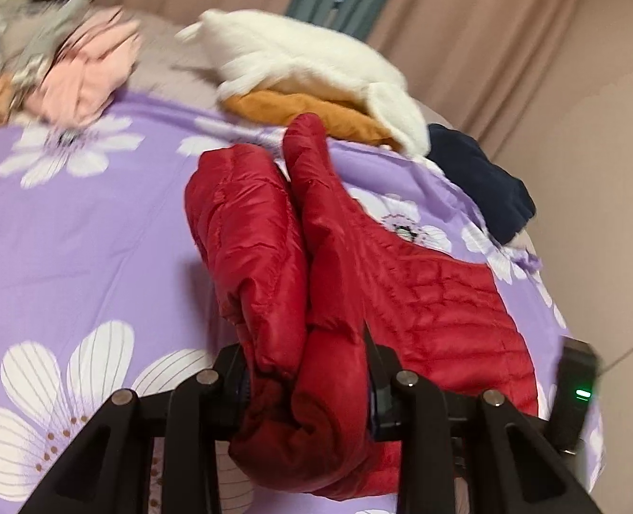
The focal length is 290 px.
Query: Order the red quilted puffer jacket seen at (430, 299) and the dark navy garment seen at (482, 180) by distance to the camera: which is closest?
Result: Looks like the red quilted puffer jacket.
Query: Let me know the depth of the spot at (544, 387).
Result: The depth is 35.4 centimetres.
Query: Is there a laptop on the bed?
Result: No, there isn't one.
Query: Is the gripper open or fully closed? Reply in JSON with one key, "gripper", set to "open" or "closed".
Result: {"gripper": "open"}
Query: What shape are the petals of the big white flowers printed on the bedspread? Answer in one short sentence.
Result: The petals are long and rounded, like ovals.
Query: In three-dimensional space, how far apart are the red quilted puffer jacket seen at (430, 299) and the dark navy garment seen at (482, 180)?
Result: Looks like 44.2 centimetres.
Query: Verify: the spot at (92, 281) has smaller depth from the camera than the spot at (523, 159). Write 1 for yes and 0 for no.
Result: 1
